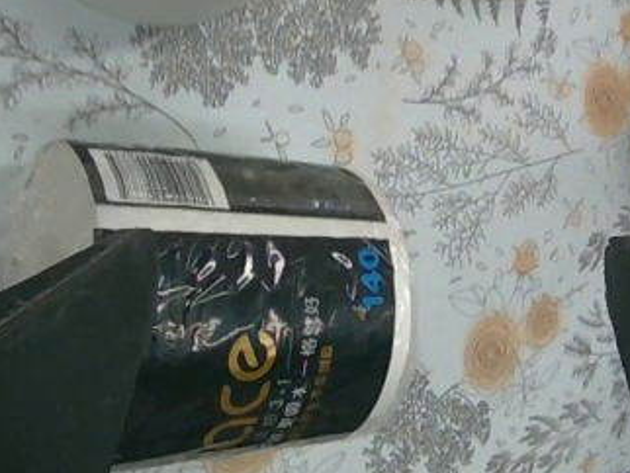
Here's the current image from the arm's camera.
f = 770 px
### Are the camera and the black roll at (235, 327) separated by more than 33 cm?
Nope.

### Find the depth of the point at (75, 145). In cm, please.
Approximately 22.8 cm.

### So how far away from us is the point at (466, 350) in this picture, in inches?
Approximately 15.7 in.

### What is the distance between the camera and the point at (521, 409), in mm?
Approximately 422 mm.

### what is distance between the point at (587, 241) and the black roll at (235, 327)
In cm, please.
Approximately 29.4 cm.

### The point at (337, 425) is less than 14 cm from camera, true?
Nope.

